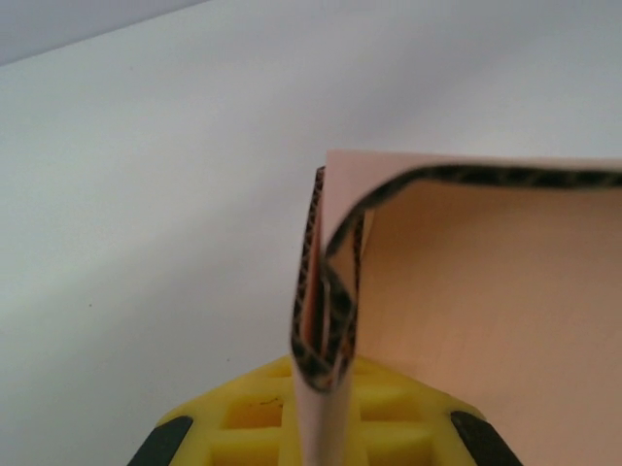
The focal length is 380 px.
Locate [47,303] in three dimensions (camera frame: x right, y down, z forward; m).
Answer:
(-0.118, 0.032, 0.170)

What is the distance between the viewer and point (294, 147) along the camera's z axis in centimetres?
22.9

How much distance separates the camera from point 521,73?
26.6 cm

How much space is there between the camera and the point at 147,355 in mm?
151

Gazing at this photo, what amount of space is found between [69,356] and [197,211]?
87 mm

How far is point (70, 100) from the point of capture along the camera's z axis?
280 mm

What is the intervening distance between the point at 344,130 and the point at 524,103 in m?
0.119

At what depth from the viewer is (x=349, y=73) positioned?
280mm

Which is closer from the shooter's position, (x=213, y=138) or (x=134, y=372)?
(x=134, y=372)

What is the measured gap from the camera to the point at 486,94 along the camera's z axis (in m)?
0.252

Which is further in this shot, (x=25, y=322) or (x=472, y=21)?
(x=472, y=21)

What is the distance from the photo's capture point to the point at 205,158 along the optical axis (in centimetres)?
22.7

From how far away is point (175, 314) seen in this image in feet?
0.534

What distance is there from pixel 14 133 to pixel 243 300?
0.218 m

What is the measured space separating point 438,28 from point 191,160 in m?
0.239

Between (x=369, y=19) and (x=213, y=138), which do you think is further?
(x=369, y=19)

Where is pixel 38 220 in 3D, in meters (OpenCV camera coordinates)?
(-0.145, -0.007, 0.203)
